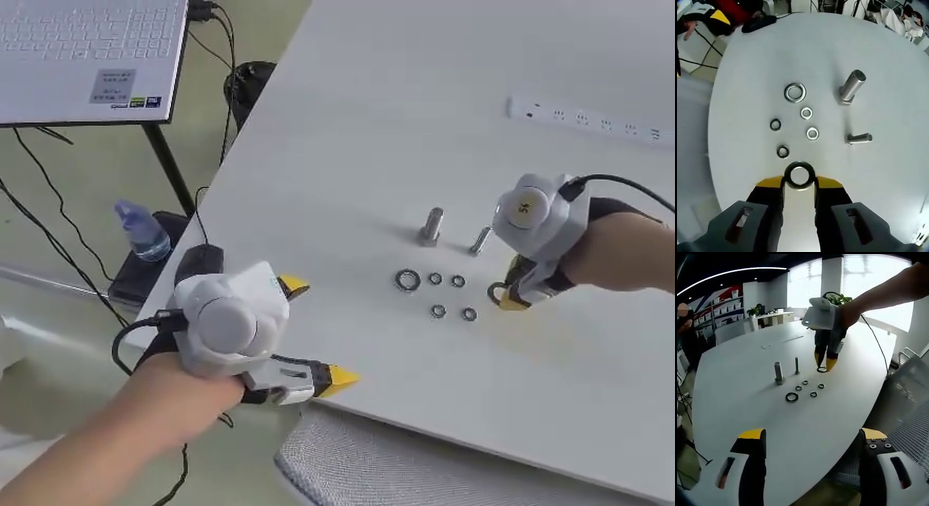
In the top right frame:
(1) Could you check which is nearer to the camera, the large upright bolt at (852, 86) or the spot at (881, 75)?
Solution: large upright bolt at (852, 86)
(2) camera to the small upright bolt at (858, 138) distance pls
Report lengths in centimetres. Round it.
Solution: 13
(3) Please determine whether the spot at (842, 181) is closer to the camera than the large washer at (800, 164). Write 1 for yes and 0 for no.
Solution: 0
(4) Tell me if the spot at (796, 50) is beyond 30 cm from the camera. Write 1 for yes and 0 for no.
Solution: 0
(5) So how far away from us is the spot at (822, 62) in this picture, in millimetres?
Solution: 193
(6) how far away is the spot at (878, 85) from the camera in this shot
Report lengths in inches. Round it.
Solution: 7
